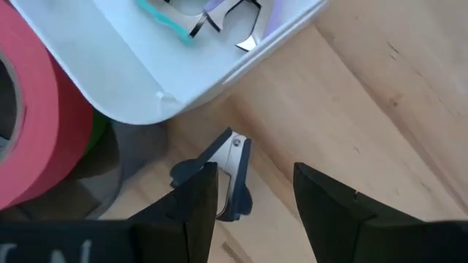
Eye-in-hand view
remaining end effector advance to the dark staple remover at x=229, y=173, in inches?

1.4 inches

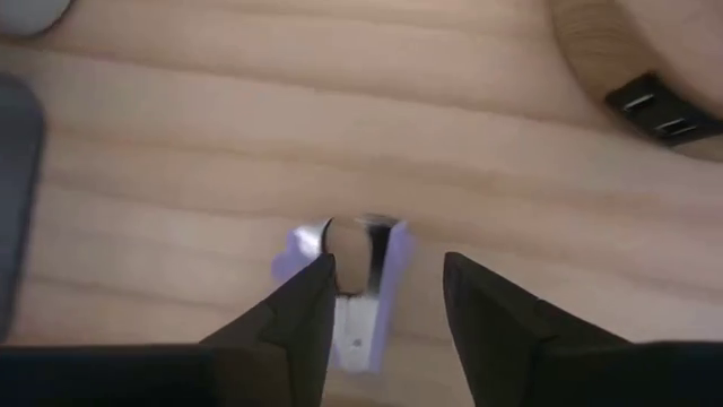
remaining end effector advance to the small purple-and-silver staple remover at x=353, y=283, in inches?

0.9 inches

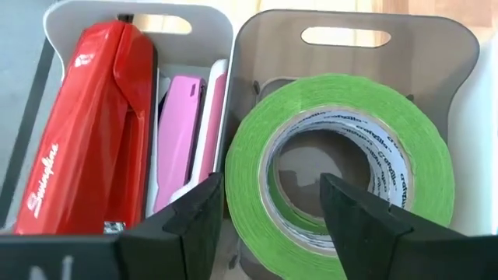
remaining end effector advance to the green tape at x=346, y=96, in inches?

1.7 inches

